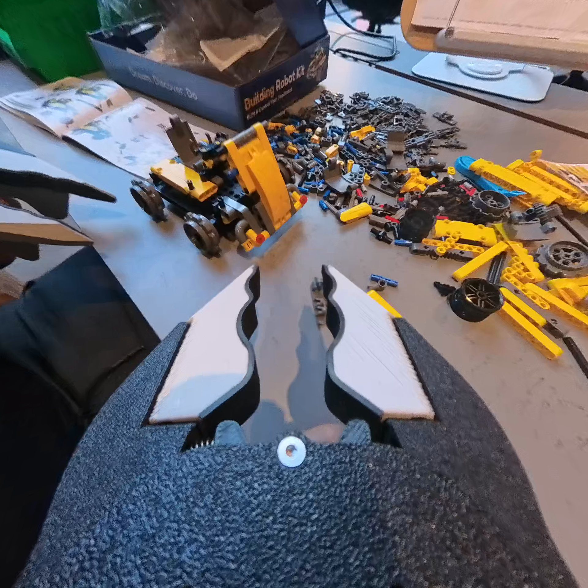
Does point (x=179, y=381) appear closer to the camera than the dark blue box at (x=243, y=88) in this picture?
Yes
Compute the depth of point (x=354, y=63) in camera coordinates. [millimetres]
About 498 millimetres.
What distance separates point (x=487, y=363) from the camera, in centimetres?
Roughly 18.4 centimetres from the viewpoint.
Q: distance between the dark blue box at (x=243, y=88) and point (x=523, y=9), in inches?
approx 15.6 inches
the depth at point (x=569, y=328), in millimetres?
Looks like 198 millimetres.
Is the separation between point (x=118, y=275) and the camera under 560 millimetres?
Yes
